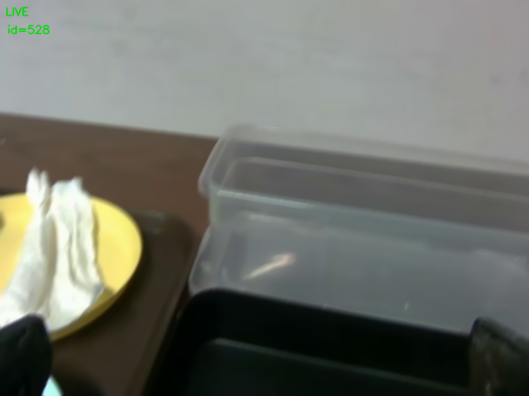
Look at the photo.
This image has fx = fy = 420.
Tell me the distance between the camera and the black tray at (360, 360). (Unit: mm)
294 millimeters or so.
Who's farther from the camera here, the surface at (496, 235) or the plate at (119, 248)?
Farther: the plate at (119, 248)
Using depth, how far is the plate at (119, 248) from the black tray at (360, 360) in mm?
That's roughly 214 millimeters.
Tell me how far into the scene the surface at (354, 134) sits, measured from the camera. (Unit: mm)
Roughly 612 millimeters from the viewpoint.
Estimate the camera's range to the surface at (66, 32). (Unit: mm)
561 millimeters or so.
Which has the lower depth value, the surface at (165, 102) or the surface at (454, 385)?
The closer one is the surface at (454, 385).
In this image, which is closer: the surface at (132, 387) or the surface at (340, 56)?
That's the surface at (132, 387).
